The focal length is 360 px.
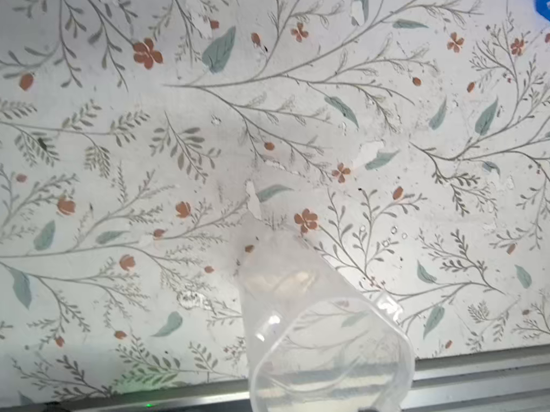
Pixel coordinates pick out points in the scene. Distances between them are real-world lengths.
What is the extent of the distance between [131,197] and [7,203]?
0.082 m

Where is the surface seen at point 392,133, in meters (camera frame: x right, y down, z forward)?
(0.094, -0.055, 0.292)

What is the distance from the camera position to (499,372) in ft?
1.191

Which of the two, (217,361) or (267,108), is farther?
(217,361)

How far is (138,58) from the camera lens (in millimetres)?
257

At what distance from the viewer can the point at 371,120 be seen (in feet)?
0.944

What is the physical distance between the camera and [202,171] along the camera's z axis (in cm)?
27.6

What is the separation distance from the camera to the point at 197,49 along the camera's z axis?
10.28 inches

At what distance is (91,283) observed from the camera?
0.917 ft

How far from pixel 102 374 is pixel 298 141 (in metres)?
0.235

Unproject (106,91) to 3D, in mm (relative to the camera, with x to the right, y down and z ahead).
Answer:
(-115, -73, 258)

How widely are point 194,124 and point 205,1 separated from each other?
77 mm

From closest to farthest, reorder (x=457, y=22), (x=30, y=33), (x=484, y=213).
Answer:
1. (x=30, y=33)
2. (x=457, y=22)
3. (x=484, y=213)

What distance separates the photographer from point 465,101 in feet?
0.971

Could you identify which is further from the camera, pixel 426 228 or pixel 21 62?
pixel 426 228

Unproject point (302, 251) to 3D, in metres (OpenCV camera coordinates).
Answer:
(0.022, 0.035, 0.290)

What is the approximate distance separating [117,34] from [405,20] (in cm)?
20.6

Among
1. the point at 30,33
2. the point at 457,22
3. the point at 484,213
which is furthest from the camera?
the point at 484,213

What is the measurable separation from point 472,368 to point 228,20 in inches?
14.54

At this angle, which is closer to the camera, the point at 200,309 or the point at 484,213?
the point at 200,309

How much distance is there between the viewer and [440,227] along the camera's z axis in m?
0.314

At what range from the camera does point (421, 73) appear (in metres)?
0.286

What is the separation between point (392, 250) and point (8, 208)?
293 millimetres
